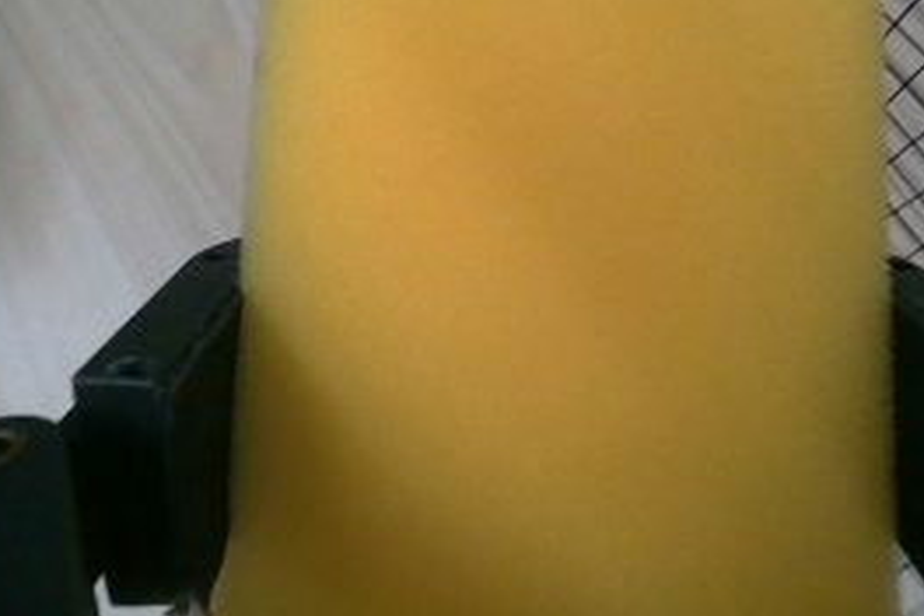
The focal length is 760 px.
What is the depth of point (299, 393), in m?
0.078
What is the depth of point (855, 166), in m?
0.078
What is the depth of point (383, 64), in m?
0.079
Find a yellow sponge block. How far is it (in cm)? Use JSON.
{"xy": [568, 264], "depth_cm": 7.7}
